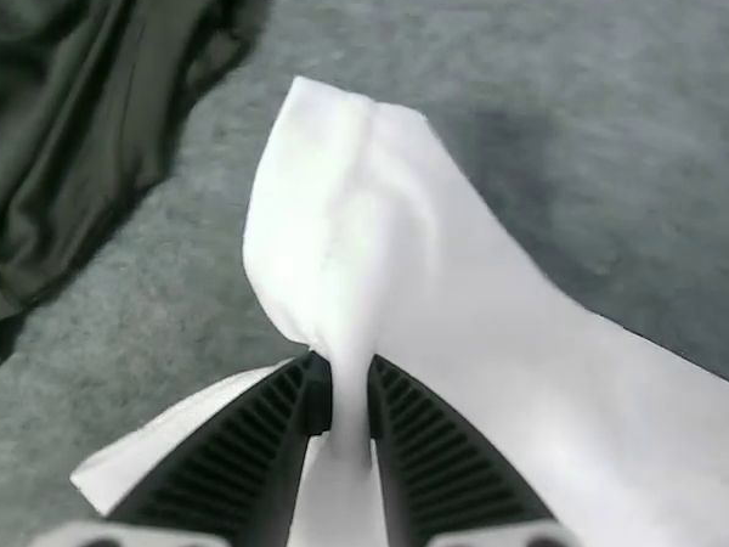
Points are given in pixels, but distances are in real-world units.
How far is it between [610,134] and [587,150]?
0.034 feet

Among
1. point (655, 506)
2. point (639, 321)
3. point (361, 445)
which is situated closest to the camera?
point (361, 445)

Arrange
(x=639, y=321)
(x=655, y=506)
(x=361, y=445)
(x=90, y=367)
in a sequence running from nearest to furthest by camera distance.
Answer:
(x=361, y=445) < (x=655, y=506) < (x=639, y=321) < (x=90, y=367)

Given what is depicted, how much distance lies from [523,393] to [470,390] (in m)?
0.018

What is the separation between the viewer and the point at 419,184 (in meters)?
0.181

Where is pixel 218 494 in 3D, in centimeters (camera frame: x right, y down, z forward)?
(-2.3, 3.4, 8.6)

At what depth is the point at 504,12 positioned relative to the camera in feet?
0.711

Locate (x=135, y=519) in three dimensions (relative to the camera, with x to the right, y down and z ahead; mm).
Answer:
(-32, 34, 77)

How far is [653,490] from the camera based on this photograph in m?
0.177

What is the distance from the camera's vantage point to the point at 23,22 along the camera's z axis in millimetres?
220

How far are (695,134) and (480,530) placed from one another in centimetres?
19.0

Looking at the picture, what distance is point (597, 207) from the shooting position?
20.8 centimetres

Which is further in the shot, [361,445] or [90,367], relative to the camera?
[90,367]

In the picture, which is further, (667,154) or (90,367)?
(90,367)

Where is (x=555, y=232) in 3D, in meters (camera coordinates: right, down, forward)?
(0.074, -0.016, 0.210)

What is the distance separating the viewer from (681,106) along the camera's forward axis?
0.675 ft

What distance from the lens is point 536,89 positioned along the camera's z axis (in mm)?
214

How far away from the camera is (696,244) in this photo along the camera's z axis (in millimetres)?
203

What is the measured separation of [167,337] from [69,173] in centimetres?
7.6

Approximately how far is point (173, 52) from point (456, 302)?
147mm

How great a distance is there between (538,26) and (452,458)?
18.4cm

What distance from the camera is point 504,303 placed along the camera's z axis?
18.7 centimetres
